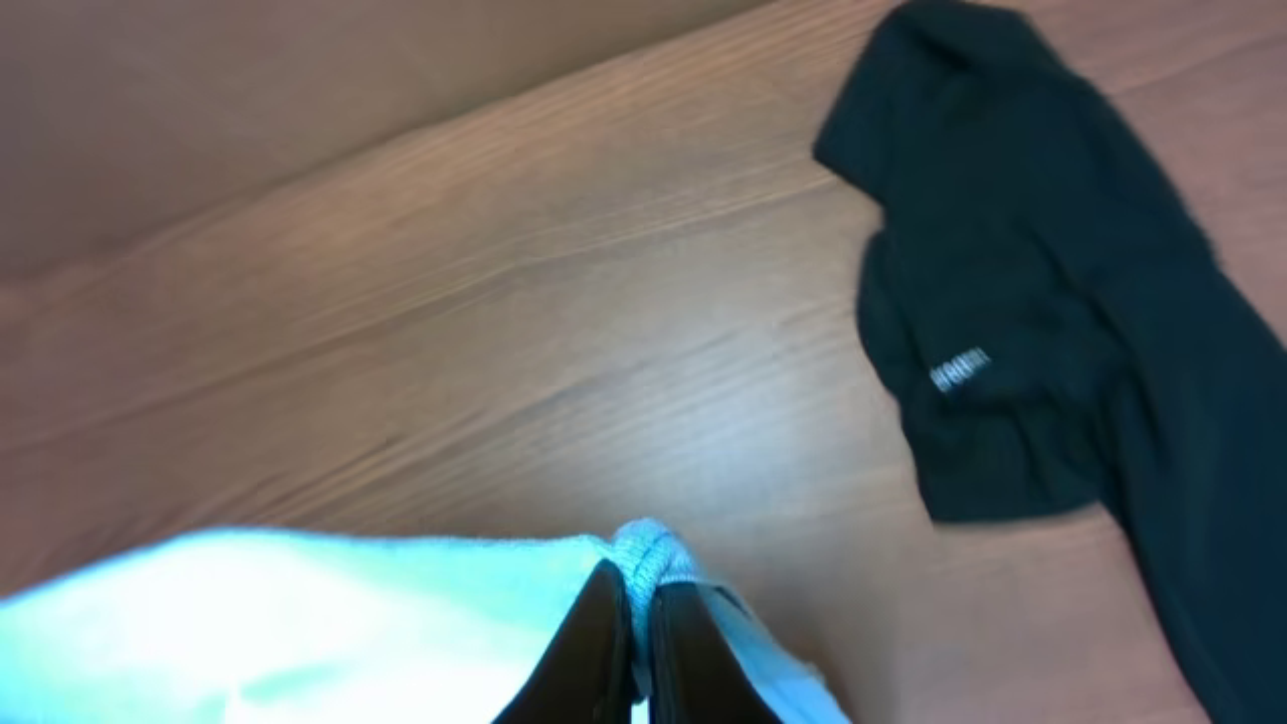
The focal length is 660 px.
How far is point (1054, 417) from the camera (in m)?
0.396
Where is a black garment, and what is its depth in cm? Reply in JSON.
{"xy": [1078, 360], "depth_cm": 38.8}
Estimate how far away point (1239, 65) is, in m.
0.443
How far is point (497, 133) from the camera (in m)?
0.541
